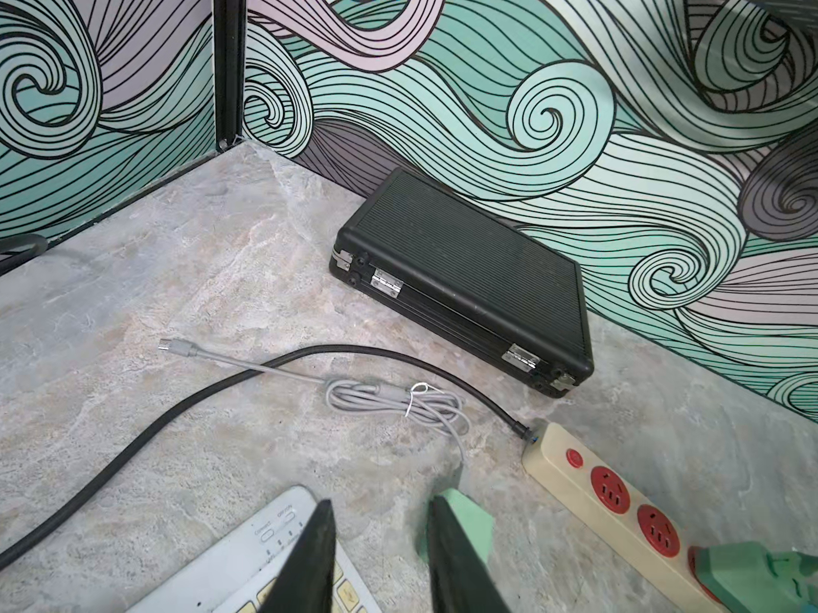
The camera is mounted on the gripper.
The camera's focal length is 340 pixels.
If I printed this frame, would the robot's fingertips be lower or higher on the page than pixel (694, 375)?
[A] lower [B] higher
[A]
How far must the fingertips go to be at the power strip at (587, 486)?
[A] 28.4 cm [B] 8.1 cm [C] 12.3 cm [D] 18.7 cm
[A]
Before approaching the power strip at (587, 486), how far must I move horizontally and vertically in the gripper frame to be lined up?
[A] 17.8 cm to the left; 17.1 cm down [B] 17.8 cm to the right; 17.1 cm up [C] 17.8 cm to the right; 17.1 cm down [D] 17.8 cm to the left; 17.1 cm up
[C]
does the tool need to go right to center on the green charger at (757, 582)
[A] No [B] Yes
[B]
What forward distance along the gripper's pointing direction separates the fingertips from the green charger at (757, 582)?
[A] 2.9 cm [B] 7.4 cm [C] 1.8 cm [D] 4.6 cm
[B]
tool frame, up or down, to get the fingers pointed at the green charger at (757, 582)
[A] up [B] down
[B]
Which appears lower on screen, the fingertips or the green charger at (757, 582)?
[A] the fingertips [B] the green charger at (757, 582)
[B]
